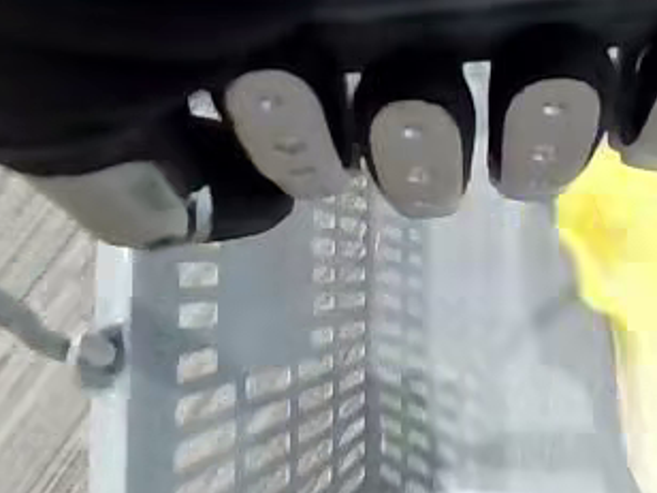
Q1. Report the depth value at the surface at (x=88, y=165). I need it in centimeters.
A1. 8.1

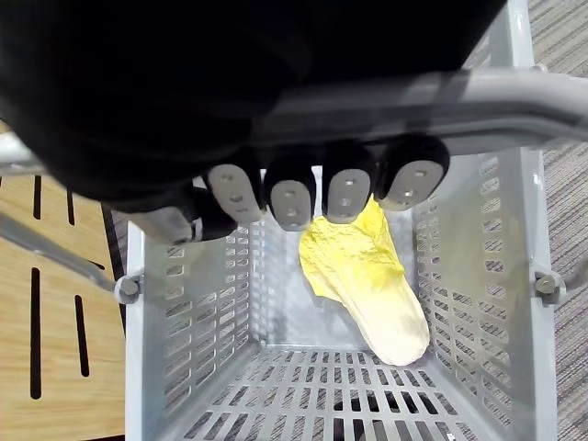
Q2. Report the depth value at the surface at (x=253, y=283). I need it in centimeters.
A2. 35.4

